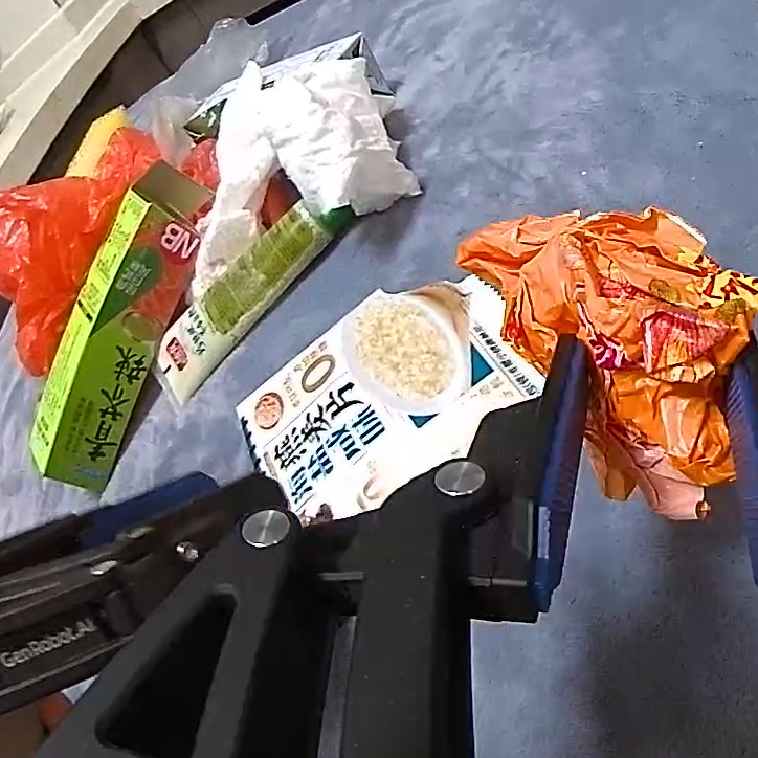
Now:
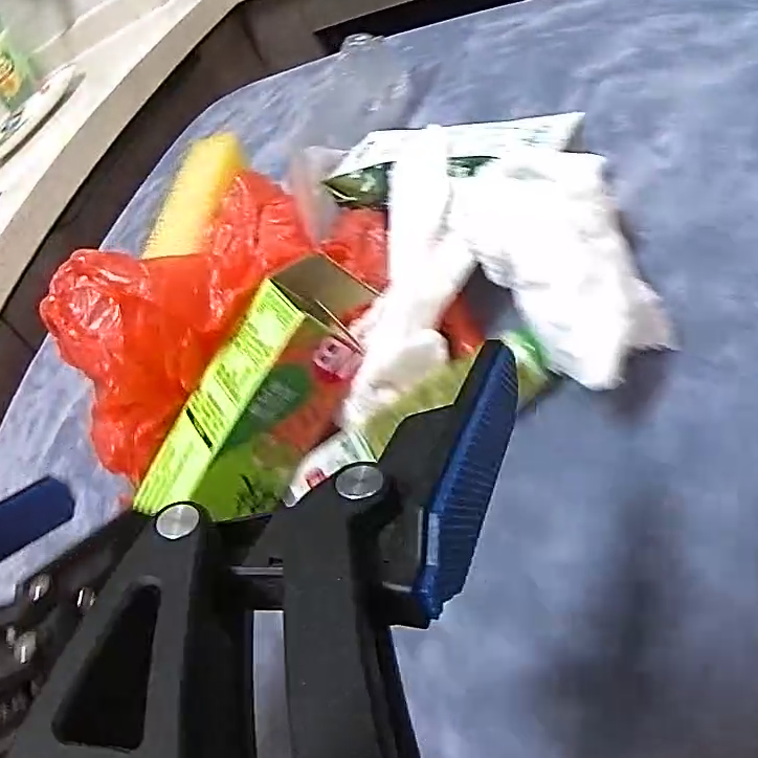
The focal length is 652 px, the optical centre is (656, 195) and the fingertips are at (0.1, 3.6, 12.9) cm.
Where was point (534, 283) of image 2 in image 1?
[302, 156]
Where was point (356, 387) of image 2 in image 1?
[198, 266]
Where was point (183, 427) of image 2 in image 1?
[76, 315]
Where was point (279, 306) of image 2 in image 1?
[134, 203]
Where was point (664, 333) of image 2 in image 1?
[406, 182]
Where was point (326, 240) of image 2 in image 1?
[180, 164]
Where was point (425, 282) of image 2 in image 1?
[241, 176]
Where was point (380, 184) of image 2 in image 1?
[218, 117]
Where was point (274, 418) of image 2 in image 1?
[136, 292]
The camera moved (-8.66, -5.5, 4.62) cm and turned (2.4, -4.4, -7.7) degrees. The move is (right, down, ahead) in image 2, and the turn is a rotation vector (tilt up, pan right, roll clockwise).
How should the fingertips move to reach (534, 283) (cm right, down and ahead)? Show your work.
In image 1: (302, 156)
Lens distortion: too large to triangulate
Depth by eye ≈ 18.8 cm
Right of the camera = (x − centre x) × depth ÷ focal length = (534 − 656) × 18.8 ÷ 652 = -3.5 cm
Down from the camera = (y − centre y) × depth ÷ focal length = (283 − 195) × 18.8 ÷ 652 = 2.5 cm
Offset = (right, down, depth) − fingertips = (-3.5, 2.5, 18.8) − (0.1, 3.6, 12.9) = (-3.6, -1.1, 5.9) cm
Between the fingers? no
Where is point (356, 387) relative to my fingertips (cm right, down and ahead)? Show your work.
In image 1: (198, 266)
Lens distortion: too large to triangulate
Depth by eye ≈ 21.7 cm
Right of the camera ≈ -11.2 cm
Down from the camera ≈ 7.2 cm
Offset = (right, down, depth) − fingertips = (-11.2, 7.2, 21.7) − (0.1, 3.6, 12.9) = (-11.3, 3.6, 8.8) cm
Between the fingers? no
